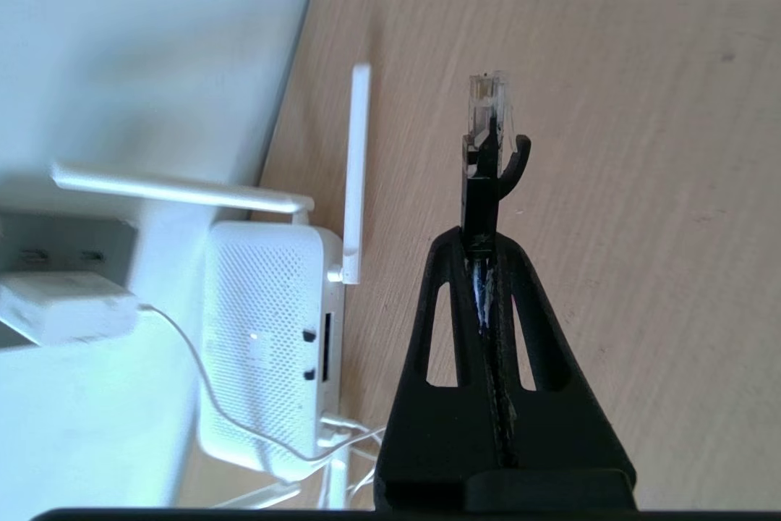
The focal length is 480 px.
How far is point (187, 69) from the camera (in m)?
0.33
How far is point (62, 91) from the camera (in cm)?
27.0
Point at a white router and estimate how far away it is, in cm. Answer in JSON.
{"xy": [272, 341], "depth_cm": 37.5}
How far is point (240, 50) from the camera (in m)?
0.37
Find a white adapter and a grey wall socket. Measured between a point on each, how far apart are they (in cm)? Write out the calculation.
White adapter: pixel (58, 314), depth ≈ 28.2 cm
Grey wall socket: pixel (51, 235), depth ≈ 29.0 cm
Gap in the image plane ≈ 4.9 cm
Depth gap = 29.0 - 28.2 = 0.8 cm
Total distance = √(gap in the image plane² + depth gap²) = √(4.9² + 0.8²) = 5.0 cm
